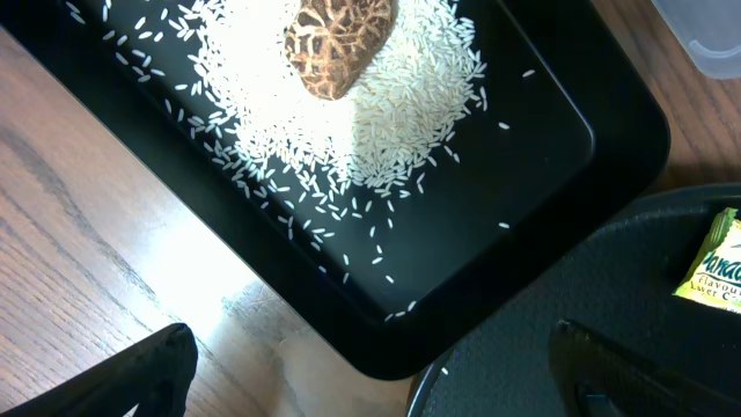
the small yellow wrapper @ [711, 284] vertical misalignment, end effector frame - down by 6 cm
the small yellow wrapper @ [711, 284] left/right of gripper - right
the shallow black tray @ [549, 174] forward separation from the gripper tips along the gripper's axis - 13 cm
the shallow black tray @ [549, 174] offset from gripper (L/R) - right by 10 cm
